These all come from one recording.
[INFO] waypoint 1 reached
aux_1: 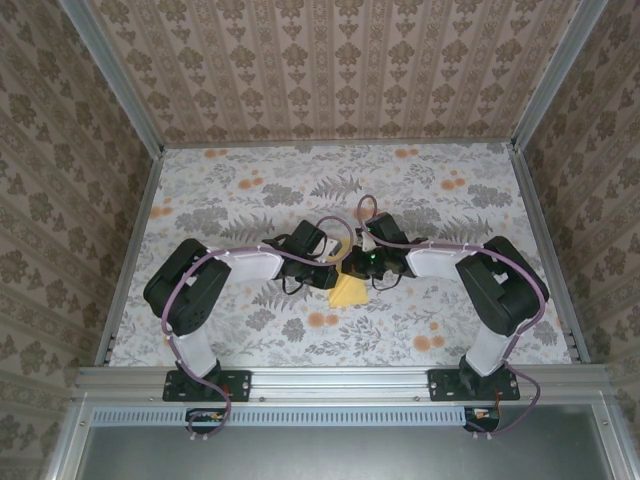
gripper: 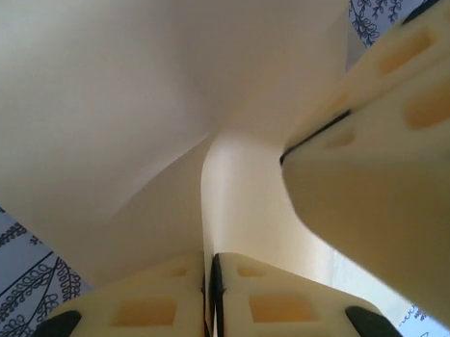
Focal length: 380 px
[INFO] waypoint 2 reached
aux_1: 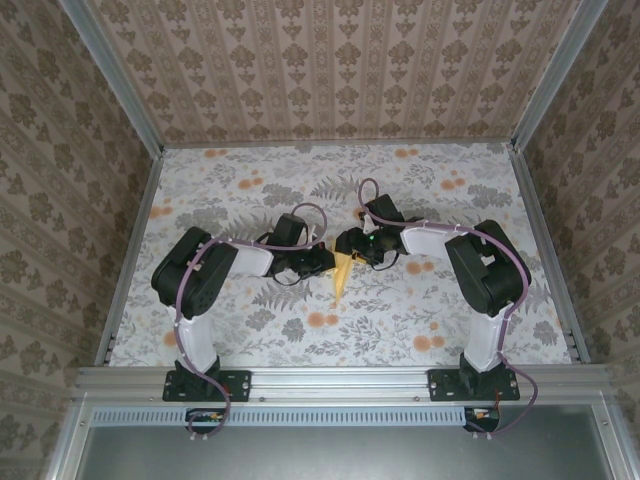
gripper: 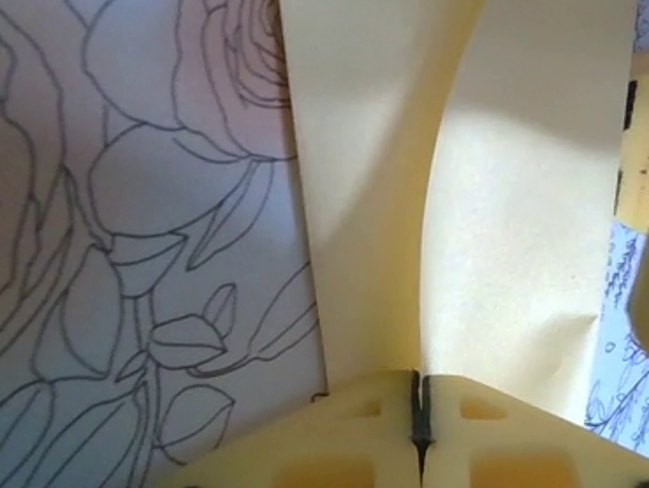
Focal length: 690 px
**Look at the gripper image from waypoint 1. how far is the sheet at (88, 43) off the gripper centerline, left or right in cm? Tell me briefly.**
Close to 2.7 cm to the left.

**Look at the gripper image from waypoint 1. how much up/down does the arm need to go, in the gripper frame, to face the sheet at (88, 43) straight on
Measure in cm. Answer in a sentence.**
Moving 5.4 cm up aligns it.

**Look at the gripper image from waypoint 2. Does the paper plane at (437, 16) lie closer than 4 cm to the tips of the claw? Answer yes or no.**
No.

